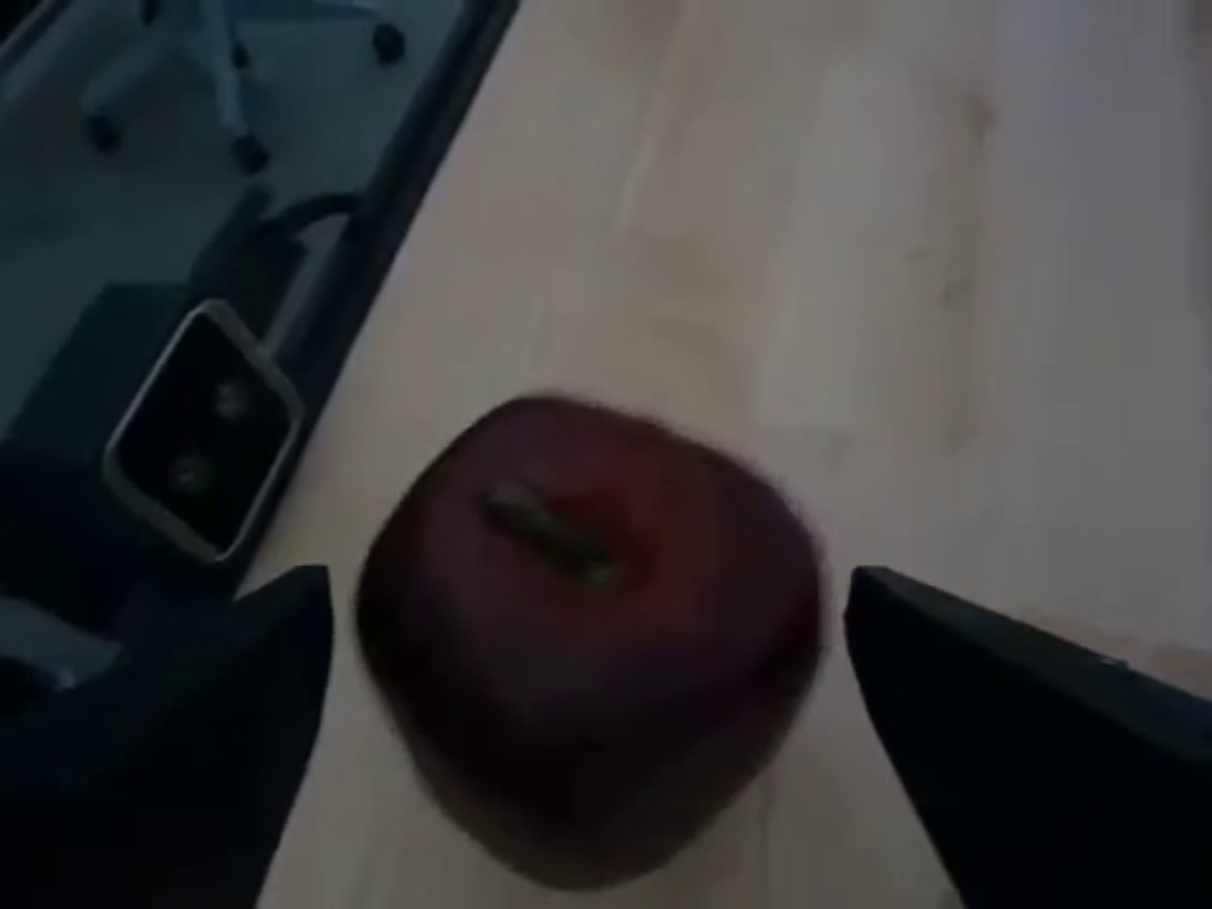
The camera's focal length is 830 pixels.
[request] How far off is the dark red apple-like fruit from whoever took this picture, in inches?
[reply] 3.9 in.
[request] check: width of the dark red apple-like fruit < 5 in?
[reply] Yes.
